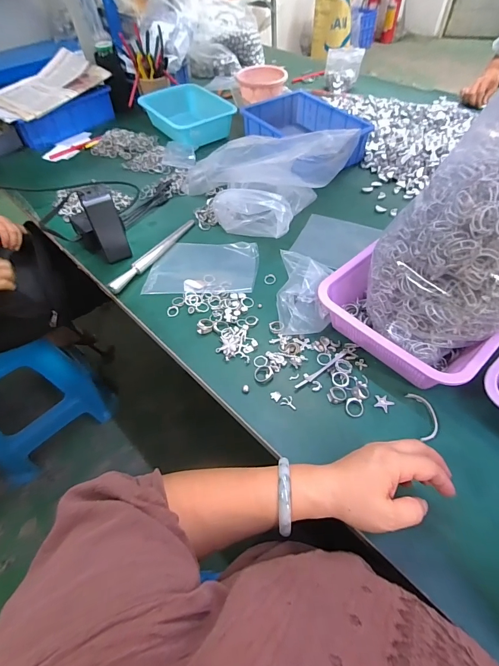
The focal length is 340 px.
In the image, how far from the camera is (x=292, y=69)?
141.2 cm

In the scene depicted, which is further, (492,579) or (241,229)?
(241,229)

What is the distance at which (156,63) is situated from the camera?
39.63 inches

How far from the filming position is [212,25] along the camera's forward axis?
123.8 cm

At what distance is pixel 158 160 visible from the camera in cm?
85.9

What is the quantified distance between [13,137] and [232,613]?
121.4 cm

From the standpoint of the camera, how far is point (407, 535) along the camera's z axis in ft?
1.23

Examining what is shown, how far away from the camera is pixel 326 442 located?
1.462ft

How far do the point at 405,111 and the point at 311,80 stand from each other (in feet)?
1.32

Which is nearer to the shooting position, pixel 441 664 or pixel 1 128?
pixel 441 664

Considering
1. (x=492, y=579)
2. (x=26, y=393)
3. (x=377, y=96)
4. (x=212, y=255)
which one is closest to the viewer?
(x=492, y=579)

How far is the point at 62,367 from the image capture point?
1056 mm

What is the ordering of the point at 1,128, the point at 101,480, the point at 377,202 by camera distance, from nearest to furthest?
the point at 101,480
the point at 377,202
the point at 1,128

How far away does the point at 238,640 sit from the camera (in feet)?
0.55

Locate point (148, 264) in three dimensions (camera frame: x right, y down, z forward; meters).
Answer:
(-0.189, -0.129, 0.644)

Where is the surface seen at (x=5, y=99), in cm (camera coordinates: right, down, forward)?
(-66.4, -63.5, 93.1)

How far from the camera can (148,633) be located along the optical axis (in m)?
0.16

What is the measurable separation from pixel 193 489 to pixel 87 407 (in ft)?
3.22

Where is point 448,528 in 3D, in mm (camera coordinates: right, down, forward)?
(221, 217, 379)

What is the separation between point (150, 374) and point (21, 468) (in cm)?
53.8

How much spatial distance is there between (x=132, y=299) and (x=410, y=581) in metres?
0.55

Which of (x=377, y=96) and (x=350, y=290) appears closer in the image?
(x=350, y=290)

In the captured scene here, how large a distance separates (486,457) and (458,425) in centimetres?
4.6
